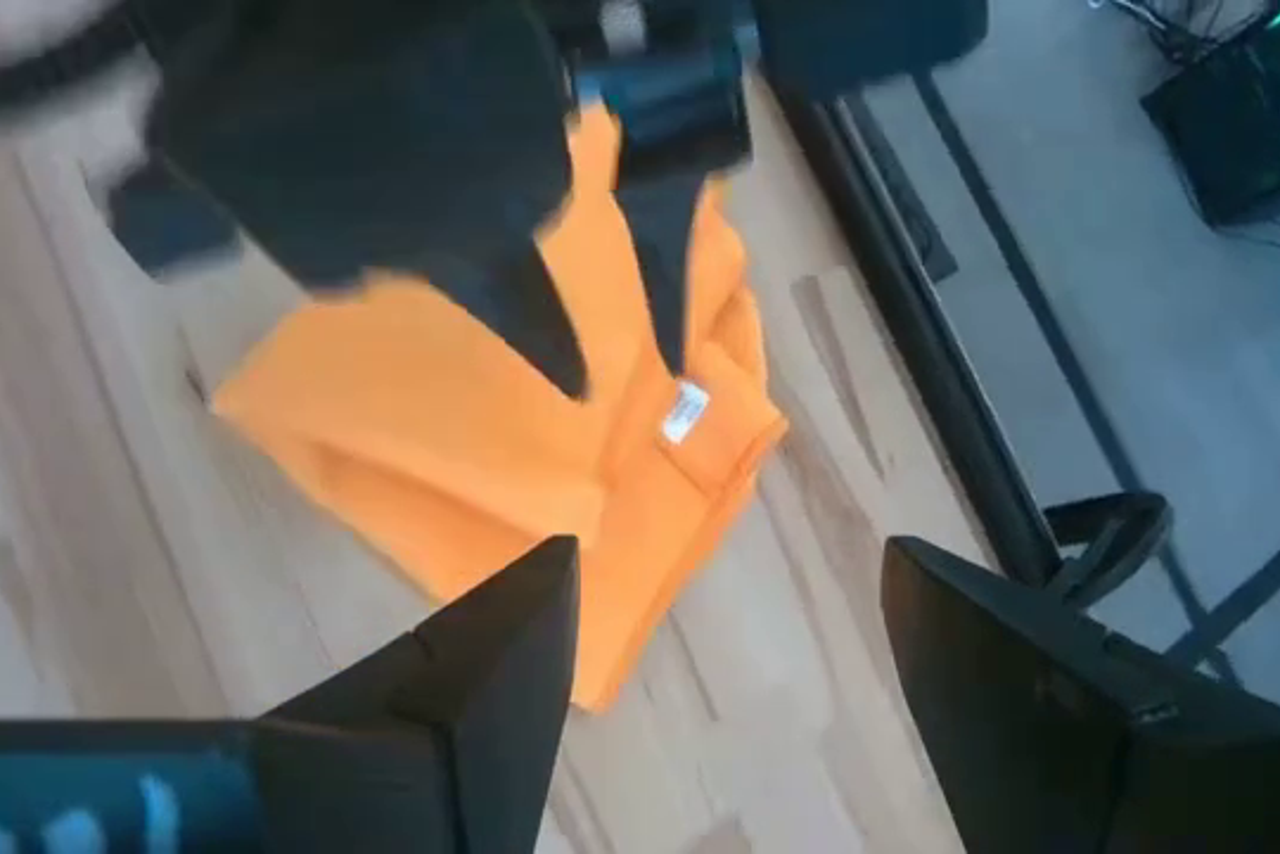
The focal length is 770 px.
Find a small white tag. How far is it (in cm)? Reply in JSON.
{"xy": [686, 413], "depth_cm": 30.2}
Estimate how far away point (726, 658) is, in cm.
30.7
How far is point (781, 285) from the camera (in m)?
0.372
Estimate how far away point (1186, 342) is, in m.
2.024
